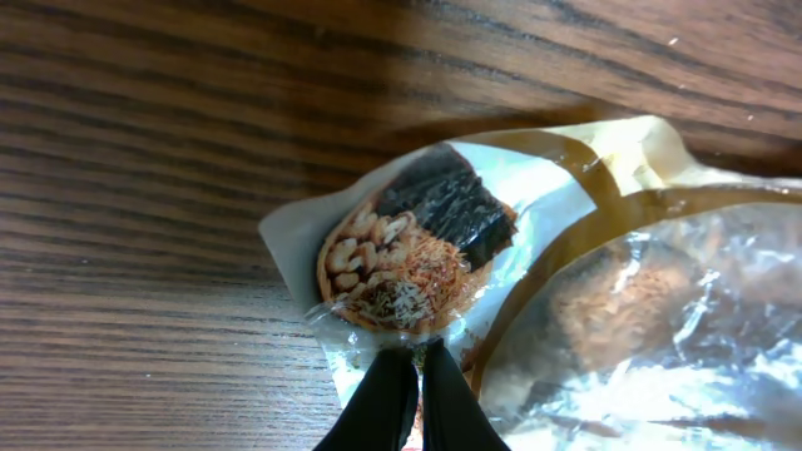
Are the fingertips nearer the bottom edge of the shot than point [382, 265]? Yes.
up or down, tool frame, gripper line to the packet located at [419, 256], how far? Up by 0.035 meters.
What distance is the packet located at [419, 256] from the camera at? Around 0.074 meters.
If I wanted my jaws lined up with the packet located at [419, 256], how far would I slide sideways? Right by 0.004 meters.
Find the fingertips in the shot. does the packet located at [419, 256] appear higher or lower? Higher.
